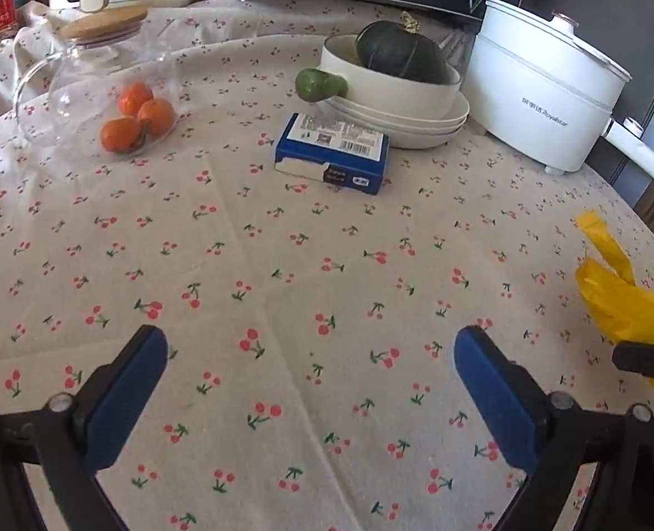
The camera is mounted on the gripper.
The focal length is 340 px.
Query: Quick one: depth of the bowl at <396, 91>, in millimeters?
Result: 253 millimeters
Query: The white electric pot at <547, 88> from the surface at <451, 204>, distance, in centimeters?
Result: 19.5 centimeters
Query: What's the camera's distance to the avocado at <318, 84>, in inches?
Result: 9.5 inches
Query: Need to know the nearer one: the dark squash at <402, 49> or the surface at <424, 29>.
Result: the dark squash at <402, 49>
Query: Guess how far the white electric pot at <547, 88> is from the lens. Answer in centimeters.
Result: 27.9 centimeters
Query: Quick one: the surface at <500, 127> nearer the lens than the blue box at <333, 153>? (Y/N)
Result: N
